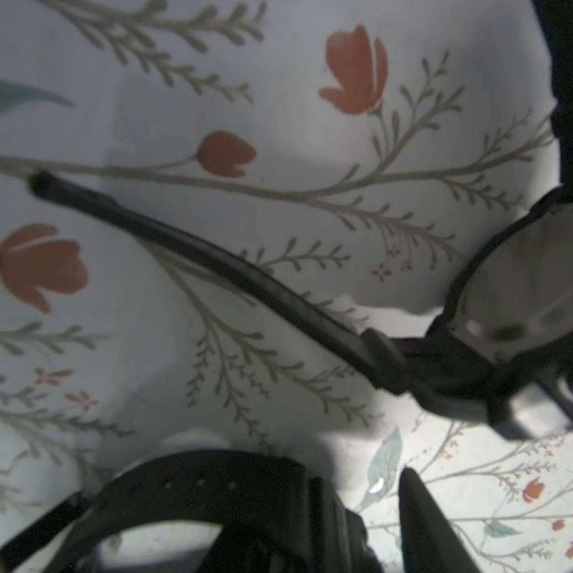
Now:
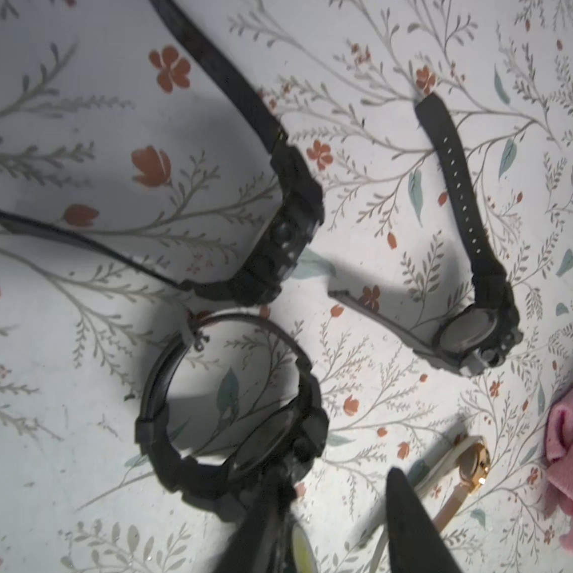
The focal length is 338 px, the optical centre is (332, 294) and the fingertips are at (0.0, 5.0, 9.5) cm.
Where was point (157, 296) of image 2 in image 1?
[319, 310]
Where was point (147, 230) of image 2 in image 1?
[326, 196]
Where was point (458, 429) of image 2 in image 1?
out of view
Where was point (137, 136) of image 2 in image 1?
[340, 5]
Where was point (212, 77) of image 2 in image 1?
out of view
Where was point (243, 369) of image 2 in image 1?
[413, 431]
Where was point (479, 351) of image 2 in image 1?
out of view
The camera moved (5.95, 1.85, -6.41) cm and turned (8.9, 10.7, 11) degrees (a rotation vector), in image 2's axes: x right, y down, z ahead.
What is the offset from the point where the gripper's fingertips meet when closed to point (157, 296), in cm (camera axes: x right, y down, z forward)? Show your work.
In image 1: (319, 310)
Lens distortion: small
Without the rotation = (319, 310) rotated by (-8.9, -10.7, -11) degrees = (263, 373)
Parallax in x = 263 - 157 = 106 px
Pixels from centre = 263 - 332 = -69 px
Depth = (focal length * move right - pixels from centre * move ahead) / parallax = (338 * 5.95 - (-69) * (-6.41)) / 106 = (2011.1 - 442.29) / 106 = 1568.81 / 106 = 14.8 cm
Right of the camera = (x - centre x) * depth / focal length = (157 - 332) * 14.8 / 338 = -7.7 cm
Down from the camera = (y - centre y) * depth / focal length = (296 - 294) * 14.8 / 338 = 0.1 cm
From the fingertips = (right, down, depth) - fingertips = (-7.7, 0.1, 14.8) - (0.0, 5.0, 9.5) = (-7.7, -4.9, 5.3) cm
Would the fingertips close on that exact spot? no
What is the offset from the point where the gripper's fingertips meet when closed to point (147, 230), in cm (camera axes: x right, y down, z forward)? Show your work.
In image 1: (326, 196)
Lens distortion: small
Without the rotation = (326, 196) rotated by (-8.9, -10.7, -11) degrees = (250, 258)
Parallax in x = 250 - 147 = 103 px
Pixels from centre = 250 - 332 = -82 px
Depth = (focal length * move right - pixels from centre * move ahead) / parallax = (338 * 5.95 - (-82) * (-6.41)) / 103 = (2011.1 - 525.62) / 103 = 1485.48 / 103 = 14.4 cm
Right of the camera = (x - centre x) * depth / focal length = (147 - 332) * 14.4 / 338 = -7.9 cm
Down from the camera = (y - centre y) * depth / focal length = (230 - 294) * 14.4 / 338 = -2.7 cm
From the fingertips = (right, down, depth) - fingertips = (-7.9, -2.7, 14.4) - (0.0, 5.0, 9.5) = (-7.9, -7.7, 4.9) cm
Would the fingertips close on that exact spot? no
